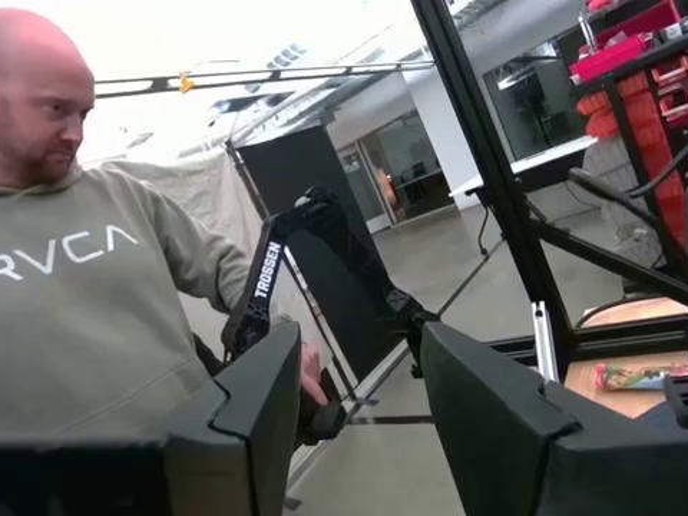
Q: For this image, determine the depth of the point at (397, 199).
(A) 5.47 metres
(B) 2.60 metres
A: A
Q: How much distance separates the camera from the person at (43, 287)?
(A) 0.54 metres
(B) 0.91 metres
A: A
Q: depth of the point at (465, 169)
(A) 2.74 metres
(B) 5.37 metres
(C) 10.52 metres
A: B
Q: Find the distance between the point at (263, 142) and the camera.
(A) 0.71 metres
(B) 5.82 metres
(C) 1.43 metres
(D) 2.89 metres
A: D
